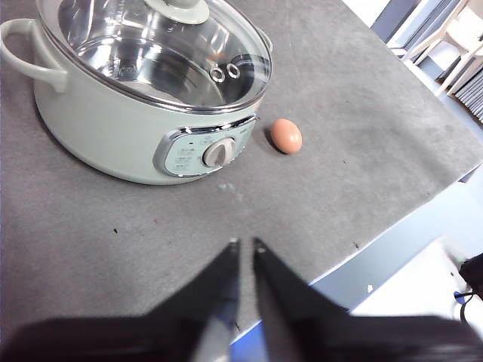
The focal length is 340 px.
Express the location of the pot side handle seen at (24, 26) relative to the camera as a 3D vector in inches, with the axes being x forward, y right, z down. (11.9, -7.7, -5.4)
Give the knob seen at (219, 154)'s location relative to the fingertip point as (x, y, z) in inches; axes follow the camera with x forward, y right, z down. (8.7, -1.1, -2.1)
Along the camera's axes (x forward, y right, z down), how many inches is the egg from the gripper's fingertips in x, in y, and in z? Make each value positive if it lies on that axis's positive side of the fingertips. (15.1, 2.3, -3.8)
